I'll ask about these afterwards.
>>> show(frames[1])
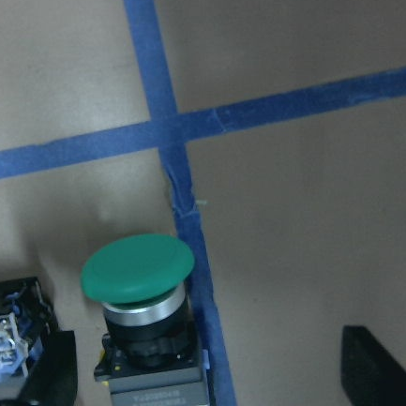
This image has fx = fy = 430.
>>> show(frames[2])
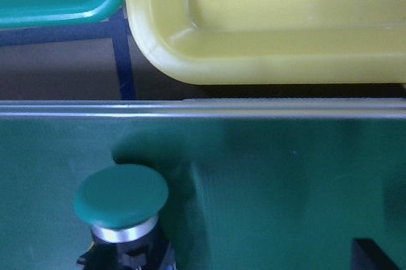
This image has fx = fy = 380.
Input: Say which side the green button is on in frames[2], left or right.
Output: Left
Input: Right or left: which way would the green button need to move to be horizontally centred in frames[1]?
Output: Right
